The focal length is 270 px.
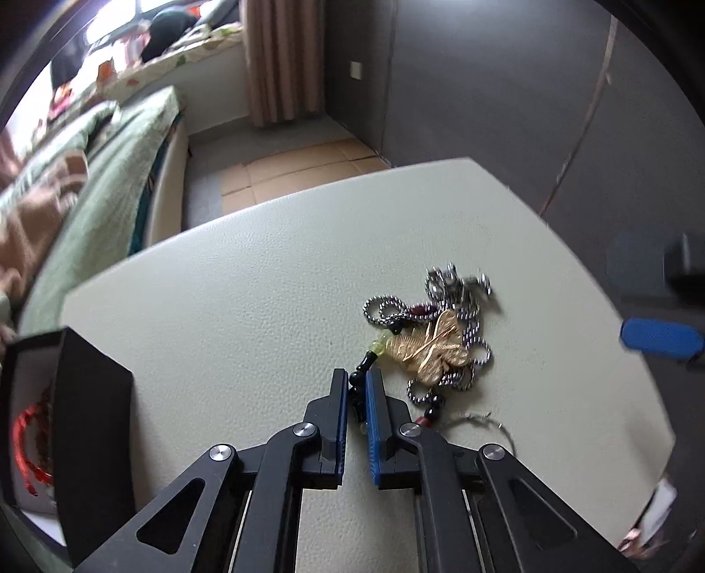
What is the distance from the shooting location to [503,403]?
121 mm

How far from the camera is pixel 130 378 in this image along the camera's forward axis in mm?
114

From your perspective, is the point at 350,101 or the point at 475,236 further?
the point at 350,101

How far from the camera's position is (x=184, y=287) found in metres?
0.152

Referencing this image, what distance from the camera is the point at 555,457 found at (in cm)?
10.1

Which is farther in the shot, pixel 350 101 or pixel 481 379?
pixel 350 101

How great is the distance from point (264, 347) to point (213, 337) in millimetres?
31

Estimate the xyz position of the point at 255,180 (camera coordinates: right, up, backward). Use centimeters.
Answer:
(-39.6, 50.4, -95.4)

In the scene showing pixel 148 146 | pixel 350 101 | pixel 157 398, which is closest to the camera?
pixel 157 398

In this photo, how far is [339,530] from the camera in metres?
0.089

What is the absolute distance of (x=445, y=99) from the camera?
0.579 metres

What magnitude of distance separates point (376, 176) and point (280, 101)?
4.539ft

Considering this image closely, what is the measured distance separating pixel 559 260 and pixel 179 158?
1.176 metres

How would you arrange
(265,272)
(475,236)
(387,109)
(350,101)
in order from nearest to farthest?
(265,272) < (475,236) < (387,109) < (350,101)

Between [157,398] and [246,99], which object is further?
[246,99]

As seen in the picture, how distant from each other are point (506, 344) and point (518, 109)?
0.598 meters

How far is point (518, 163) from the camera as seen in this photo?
48.2 cm

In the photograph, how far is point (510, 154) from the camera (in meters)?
0.490

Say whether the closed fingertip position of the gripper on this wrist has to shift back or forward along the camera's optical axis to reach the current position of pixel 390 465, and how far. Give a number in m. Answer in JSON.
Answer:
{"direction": "back", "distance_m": 0.062}

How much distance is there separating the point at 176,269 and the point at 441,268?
18.0 cm

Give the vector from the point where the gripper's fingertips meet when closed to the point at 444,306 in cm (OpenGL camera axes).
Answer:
(5.0, 3.5, -1.5)

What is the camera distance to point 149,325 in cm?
13.6

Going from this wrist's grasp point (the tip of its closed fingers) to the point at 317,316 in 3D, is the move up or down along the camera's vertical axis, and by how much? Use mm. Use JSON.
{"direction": "up", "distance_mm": 30}

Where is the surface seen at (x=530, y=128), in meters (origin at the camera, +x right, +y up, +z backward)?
(0.384, 0.389, -0.402)

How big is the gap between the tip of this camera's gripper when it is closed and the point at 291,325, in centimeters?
4.3

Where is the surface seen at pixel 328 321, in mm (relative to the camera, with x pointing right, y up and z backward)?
(-14, -8, -144)

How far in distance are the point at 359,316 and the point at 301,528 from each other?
0.368ft
